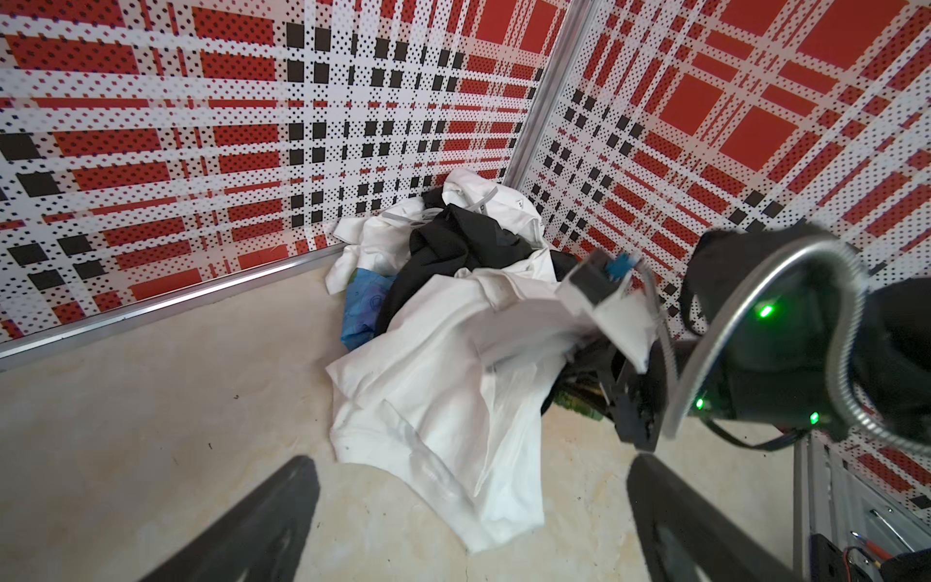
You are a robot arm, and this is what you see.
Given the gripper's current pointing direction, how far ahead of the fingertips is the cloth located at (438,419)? About 187 mm, forward only.
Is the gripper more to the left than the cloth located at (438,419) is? no
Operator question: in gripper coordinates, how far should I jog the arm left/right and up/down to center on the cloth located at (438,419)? It's 32 mm to the left and 181 mm down in the gripper's frame.
